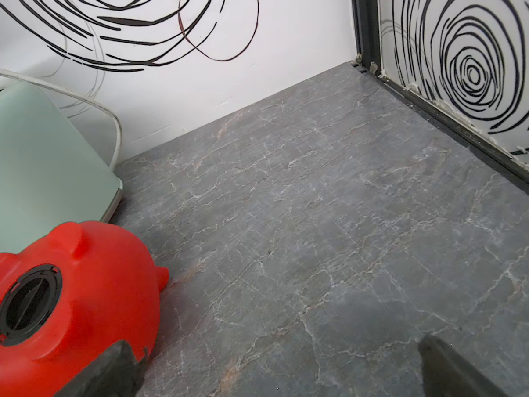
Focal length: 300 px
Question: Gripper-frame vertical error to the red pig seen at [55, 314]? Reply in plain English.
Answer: The up/down offset of the red pig seen at [55, 314] from the tool axis, in the gripper's own frame, is 1.8 inches down.

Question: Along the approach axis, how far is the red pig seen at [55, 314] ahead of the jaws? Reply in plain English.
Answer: The axial distance from the jaws to the red pig seen at [55, 314] is 2.1 inches.

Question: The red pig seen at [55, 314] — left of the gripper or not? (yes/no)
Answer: Yes

